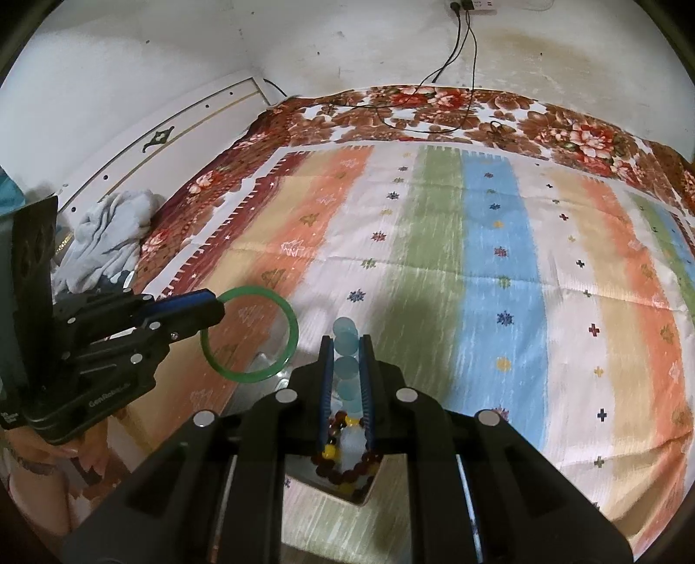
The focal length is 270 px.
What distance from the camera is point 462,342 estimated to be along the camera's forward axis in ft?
0.913

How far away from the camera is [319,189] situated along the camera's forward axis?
0.540 metres

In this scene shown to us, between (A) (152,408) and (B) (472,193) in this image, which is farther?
(B) (472,193)

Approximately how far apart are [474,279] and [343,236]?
21.5 cm

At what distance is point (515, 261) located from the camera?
33.4 cm

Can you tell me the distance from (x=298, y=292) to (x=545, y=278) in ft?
1.170

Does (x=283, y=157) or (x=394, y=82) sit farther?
(x=394, y=82)

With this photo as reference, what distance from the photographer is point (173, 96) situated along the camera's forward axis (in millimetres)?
664

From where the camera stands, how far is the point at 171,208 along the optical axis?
2.093 ft

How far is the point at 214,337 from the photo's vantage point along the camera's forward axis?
333mm

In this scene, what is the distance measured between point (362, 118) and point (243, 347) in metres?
0.793

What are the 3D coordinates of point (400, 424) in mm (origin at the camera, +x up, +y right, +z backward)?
(-43, 16, -70)

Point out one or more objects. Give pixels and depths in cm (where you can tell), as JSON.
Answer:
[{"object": "open jewelry box", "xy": [360, 490], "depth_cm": 19.3}, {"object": "striped woven cloth", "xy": [478, 282], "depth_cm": 32.7}, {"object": "floral blanket", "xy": [564, 126]}, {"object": "pale blue bead bracelet", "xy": [346, 342]}, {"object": "full open circle", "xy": [249, 334], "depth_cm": 33.1}]

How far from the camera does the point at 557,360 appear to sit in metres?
0.230

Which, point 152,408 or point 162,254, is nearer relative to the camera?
point 152,408

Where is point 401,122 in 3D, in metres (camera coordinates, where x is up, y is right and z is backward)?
(0.489, 0.167, -0.712)

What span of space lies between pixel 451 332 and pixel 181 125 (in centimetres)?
106.8

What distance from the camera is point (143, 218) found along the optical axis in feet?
1.745
